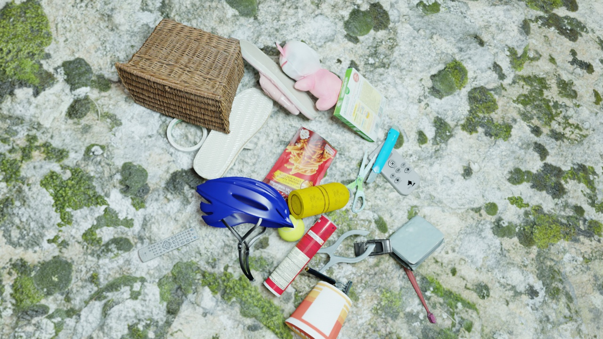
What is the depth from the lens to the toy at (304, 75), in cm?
111.1
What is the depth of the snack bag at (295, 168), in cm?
109.7
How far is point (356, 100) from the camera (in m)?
1.111
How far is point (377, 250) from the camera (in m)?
1.065
